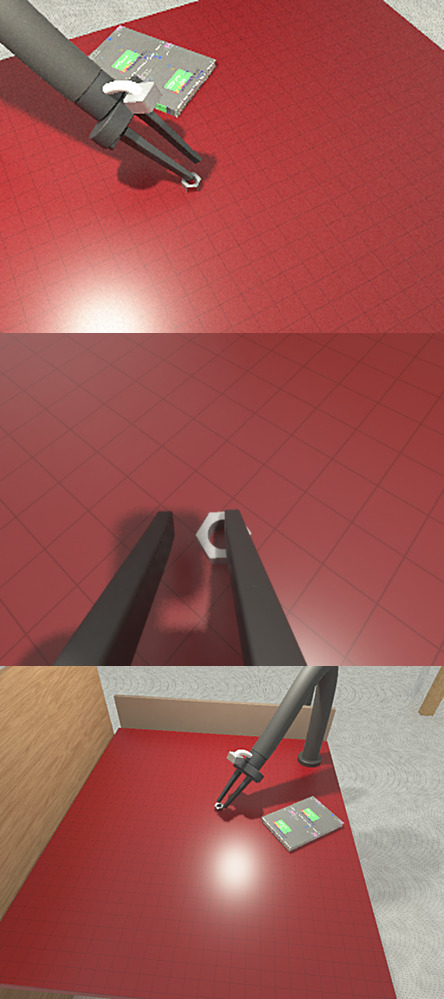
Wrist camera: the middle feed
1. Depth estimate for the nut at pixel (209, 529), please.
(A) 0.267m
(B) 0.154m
B
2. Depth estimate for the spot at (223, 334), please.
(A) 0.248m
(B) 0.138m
A
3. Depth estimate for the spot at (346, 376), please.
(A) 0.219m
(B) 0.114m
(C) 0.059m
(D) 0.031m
A
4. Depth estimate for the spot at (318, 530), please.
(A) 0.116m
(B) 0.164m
B
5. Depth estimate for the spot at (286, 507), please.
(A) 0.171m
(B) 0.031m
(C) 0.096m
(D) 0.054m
A
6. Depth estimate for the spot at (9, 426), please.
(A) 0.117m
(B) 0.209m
B
